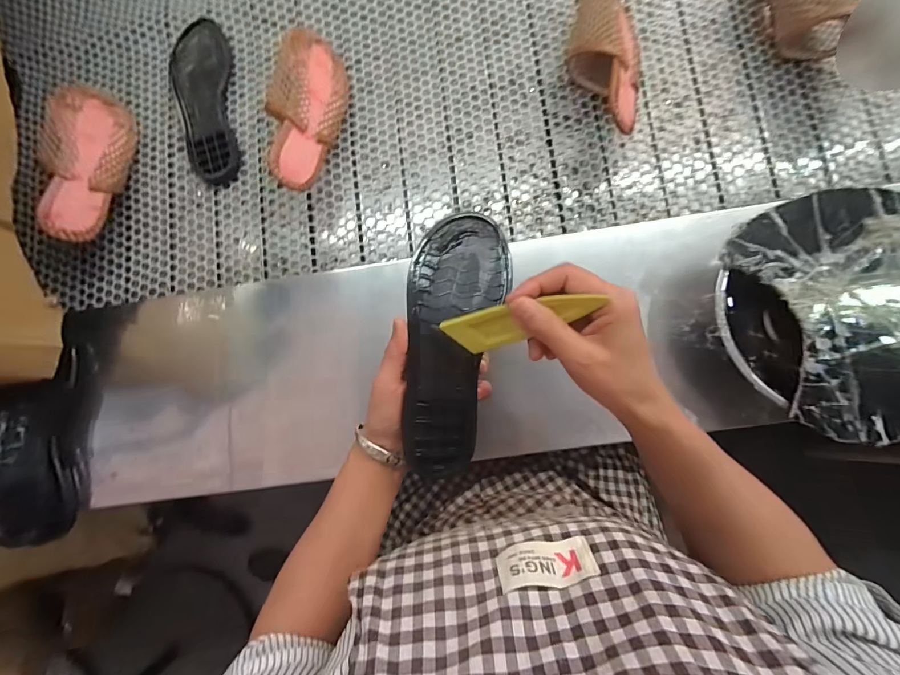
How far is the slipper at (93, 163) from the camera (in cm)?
51.2
